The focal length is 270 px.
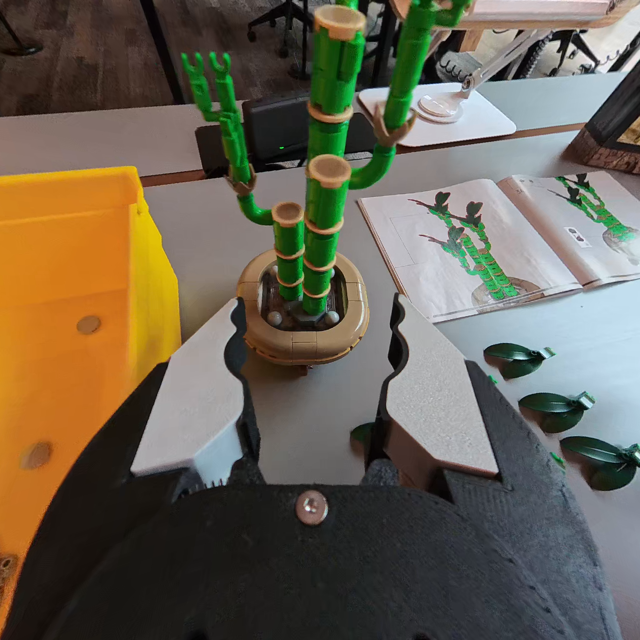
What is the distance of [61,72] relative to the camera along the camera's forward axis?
1.78m

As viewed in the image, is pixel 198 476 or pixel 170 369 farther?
pixel 170 369

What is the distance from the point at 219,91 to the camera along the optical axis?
9.0 centimetres

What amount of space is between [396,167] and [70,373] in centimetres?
41.4

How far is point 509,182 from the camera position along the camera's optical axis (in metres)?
0.35

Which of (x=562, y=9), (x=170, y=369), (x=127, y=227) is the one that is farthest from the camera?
(x=562, y=9)

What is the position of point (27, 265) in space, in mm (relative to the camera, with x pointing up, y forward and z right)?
(40, 198, -216)

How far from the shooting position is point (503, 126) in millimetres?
429

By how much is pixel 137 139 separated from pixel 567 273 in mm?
539

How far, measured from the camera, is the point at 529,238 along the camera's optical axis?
0.31 m

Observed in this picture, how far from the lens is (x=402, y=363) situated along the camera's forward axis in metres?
0.09

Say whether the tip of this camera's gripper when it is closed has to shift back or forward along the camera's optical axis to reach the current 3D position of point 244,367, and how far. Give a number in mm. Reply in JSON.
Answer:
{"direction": "forward", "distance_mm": 66}

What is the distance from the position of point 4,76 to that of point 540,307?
3073 mm

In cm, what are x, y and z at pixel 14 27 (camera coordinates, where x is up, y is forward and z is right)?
(221.4, 203.5, -231.8)

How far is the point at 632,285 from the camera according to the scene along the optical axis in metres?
0.29

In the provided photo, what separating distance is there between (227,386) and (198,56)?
0.10 metres

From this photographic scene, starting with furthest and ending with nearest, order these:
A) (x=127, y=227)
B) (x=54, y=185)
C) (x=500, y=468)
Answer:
(x=127, y=227) > (x=54, y=185) > (x=500, y=468)

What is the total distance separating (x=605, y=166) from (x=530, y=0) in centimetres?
26.2

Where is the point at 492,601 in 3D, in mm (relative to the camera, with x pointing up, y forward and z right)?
(-42, 40, 25)

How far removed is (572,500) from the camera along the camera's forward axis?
0.06 metres

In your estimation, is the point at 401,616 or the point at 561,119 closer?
the point at 401,616

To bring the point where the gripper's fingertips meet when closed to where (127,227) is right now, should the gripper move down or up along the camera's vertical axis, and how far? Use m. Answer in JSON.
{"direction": "up", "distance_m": 0.053}

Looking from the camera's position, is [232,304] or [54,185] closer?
[232,304]

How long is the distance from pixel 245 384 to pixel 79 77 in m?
2.81

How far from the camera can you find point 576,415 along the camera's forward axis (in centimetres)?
21.0

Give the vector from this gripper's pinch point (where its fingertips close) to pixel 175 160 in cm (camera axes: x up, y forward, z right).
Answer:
(18.4, 18.3, -18.0)

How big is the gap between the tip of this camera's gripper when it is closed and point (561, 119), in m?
0.62
